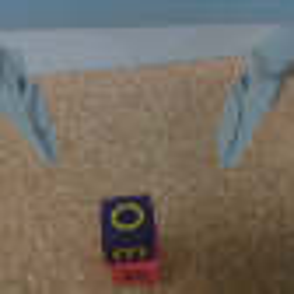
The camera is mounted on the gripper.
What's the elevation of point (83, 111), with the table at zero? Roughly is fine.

About 0 inches.

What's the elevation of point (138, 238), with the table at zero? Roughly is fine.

About 3 inches.

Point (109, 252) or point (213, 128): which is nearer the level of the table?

Point (213, 128).

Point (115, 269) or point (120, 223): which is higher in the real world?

Point (120, 223).

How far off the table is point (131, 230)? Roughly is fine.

About 3 inches.

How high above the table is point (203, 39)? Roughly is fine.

About 1 inch.

